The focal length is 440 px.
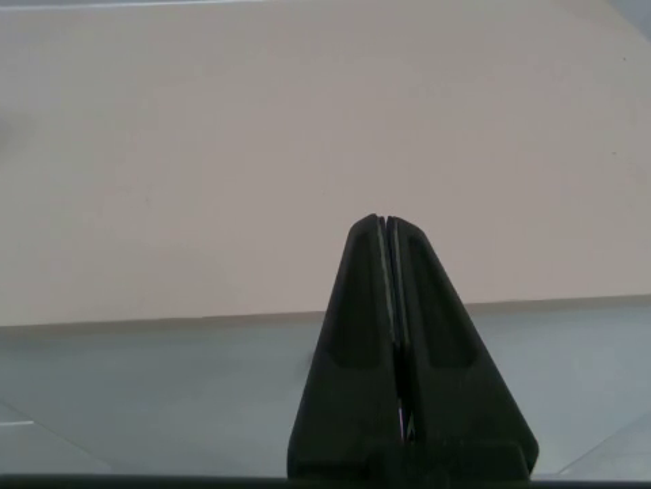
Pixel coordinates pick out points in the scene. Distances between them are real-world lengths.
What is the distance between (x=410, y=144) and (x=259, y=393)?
0.329 meters

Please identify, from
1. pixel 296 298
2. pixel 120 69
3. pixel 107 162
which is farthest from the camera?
pixel 120 69

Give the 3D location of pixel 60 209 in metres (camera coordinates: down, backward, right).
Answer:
(-0.034, -0.448, -0.260)

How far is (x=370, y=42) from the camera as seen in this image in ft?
2.154

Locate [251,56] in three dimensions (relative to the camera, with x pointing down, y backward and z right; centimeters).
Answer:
(-26.9, -63.7, -10.5)

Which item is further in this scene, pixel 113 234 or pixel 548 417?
pixel 548 417

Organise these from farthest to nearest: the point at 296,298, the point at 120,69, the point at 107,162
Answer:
the point at 120,69 → the point at 107,162 → the point at 296,298

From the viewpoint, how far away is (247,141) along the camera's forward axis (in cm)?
50.9

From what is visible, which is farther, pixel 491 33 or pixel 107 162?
pixel 491 33

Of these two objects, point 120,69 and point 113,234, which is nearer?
point 113,234

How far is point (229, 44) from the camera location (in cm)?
66.2

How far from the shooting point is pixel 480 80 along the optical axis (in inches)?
22.70

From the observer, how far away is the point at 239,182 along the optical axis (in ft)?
1.529

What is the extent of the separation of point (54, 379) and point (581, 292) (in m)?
0.521

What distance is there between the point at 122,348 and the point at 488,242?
353mm

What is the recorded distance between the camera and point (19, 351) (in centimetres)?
41.7

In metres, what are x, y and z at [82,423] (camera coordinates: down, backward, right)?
(0.234, -0.597, -0.319)

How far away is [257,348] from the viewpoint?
41.9cm

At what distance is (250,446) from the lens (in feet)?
2.257

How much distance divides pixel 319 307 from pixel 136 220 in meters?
0.207

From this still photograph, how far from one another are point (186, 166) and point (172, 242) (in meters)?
0.105

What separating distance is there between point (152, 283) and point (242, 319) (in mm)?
87

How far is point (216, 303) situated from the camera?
377 mm
